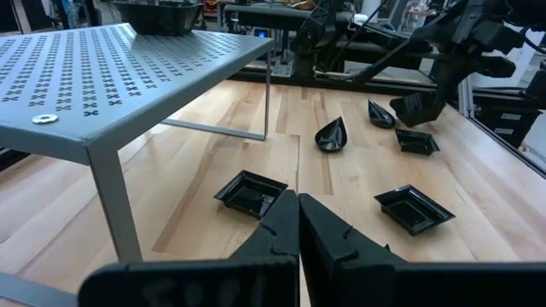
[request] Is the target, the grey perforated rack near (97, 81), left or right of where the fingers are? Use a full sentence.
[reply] For alignment with the grey perforated rack near (97, 81), the direction of travel is left.
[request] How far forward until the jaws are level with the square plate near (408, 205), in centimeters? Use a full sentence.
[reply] The remaining forward travel before the fingers are even with the square plate near (408, 205) is 18.8 cm.
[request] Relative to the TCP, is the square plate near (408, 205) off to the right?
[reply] Yep.
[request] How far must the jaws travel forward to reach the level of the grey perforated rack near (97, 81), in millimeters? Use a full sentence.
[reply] The forward distance from the fingertips along the gripper's axis to the grey perforated rack near (97, 81) is 92 mm.
